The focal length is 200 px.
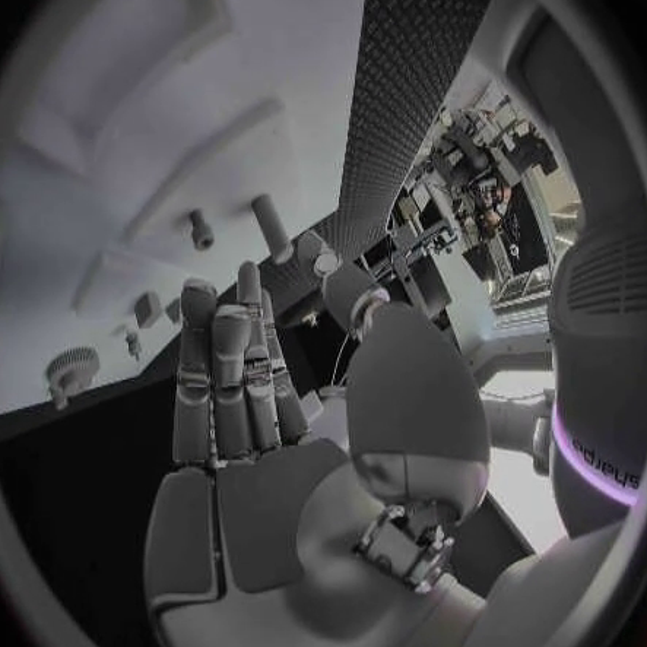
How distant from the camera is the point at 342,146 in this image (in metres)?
0.138

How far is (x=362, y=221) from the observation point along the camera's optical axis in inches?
13.55

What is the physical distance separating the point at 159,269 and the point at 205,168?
0.078 m

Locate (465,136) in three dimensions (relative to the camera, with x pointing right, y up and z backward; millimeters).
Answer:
(1441, 1512, -1341)

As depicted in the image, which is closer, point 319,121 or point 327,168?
point 319,121

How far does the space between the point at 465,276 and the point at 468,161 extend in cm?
163.2

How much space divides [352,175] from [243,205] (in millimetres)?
129

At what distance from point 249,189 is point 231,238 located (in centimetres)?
4.8

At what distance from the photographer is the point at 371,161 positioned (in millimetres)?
186

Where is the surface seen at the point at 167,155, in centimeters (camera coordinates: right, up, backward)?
(-7.3, 6.4, -6.2)

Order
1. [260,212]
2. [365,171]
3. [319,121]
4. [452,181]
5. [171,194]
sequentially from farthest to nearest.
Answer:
[452,181] → [365,171] → [260,212] → [319,121] → [171,194]

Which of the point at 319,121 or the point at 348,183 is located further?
the point at 348,183

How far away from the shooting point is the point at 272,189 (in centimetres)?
13.4

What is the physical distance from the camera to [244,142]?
0.084m

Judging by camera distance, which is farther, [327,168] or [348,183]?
[348,183]

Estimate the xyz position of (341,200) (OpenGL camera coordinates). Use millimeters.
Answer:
(23, 125, -233)

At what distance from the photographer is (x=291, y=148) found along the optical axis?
111 millimetres

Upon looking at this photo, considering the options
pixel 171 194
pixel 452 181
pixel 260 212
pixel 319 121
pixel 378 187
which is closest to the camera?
pixel 171 194

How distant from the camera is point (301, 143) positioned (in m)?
0.114

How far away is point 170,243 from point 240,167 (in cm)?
6.3

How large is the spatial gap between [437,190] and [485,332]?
2209 mm

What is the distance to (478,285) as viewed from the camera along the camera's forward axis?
271.0 centimetres

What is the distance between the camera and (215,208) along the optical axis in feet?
0.358
